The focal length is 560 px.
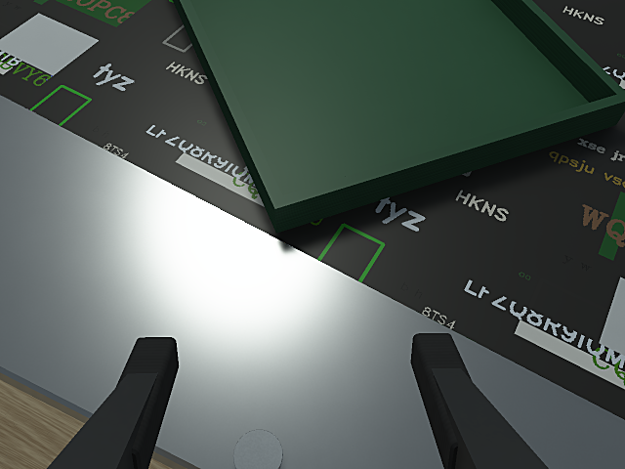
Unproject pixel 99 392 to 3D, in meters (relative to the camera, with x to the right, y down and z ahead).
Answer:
(-0.090, 0.067, 0.239)

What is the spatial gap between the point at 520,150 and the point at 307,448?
7.82 inches

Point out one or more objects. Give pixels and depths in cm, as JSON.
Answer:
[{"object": "tray", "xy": [389, 93], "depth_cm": 34.2}]

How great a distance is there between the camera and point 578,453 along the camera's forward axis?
23.0 centimetres

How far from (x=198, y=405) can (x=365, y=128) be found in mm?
177

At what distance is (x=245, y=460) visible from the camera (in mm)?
223

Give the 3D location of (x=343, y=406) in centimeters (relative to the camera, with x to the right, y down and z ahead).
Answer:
(1.3, 7.3, 23.8)

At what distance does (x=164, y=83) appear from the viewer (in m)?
0.346

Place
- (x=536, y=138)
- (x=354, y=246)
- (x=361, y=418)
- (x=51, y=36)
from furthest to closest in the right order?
(x=51, y=36) > (x=536, y=138) > (x=354, y=246) > (x=361, y=418)

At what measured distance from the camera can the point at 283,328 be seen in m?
0.257

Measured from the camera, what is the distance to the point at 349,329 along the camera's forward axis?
25.8cm

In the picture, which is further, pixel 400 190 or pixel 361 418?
pixel 400 190

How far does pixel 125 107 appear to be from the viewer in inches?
13.12

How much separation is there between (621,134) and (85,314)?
1.017 feet

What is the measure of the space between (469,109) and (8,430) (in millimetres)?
1131

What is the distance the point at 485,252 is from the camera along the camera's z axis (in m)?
0.283

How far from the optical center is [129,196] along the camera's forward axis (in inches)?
11.69

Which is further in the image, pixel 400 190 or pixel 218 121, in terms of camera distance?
pixel 218 121
